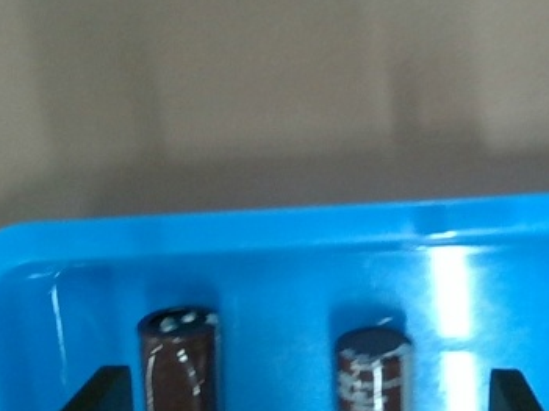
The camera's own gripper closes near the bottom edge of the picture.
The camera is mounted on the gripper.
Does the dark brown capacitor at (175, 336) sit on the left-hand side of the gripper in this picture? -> Yes
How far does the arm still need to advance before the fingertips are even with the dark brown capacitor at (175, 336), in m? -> ~0.051 m
